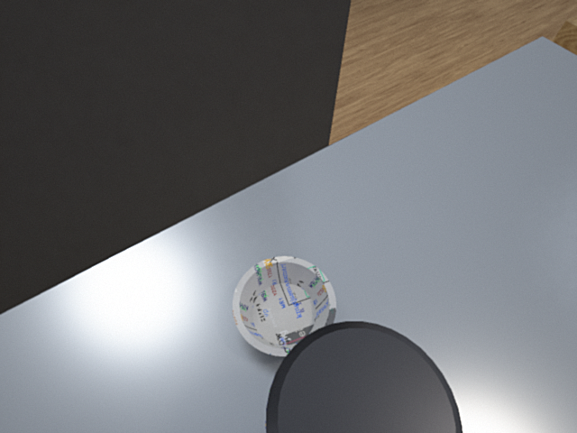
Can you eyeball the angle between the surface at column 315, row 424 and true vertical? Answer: 90 degrees.
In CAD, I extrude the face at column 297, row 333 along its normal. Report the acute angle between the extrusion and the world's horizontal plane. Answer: 90 degrees.
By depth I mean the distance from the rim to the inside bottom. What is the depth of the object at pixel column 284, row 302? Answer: 2 centimetres.
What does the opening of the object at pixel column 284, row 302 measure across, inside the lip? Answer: 6 centimetres.
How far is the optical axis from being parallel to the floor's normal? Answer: 33 degrees.
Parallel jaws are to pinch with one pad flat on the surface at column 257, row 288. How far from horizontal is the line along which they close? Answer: 23 degrees.
